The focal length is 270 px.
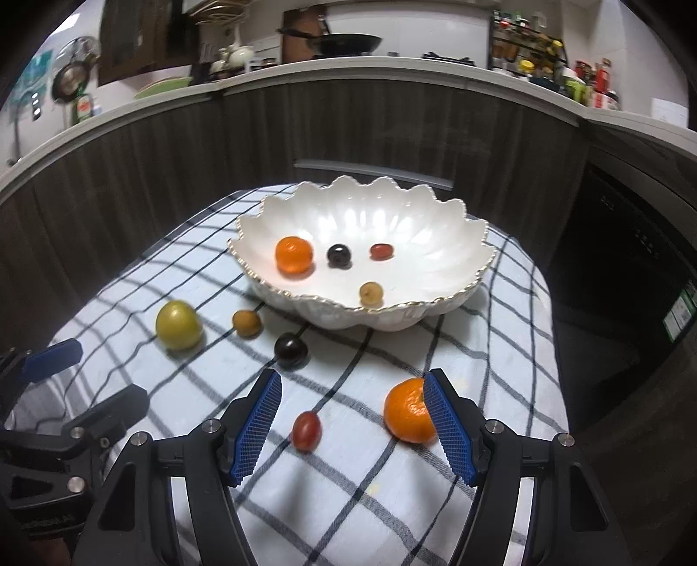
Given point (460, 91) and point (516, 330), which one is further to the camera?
point (460, 91)

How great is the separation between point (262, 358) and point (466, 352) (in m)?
0.18

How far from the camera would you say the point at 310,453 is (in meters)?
0.16

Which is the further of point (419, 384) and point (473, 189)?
point (473, 189)

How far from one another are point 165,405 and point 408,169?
34.11 inches

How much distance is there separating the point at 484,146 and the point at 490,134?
0.146 feet

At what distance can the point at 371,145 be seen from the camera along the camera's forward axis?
771 mm

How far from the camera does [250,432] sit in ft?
0.26

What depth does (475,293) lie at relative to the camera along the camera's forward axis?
27.7 cm

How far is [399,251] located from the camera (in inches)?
13.31

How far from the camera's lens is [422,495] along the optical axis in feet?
0.45

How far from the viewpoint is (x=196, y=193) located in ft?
3.04

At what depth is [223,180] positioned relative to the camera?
41.18 inches

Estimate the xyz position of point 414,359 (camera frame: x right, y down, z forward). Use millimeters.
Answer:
(53, 50, 222)

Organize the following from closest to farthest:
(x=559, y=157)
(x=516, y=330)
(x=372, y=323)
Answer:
(x=372, y=323)
(x=516, y=330)
(x=559, y=157)

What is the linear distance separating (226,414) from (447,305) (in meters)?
0.18

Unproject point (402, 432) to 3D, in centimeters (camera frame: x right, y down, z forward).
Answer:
(3.2, 8.5, 15.6)
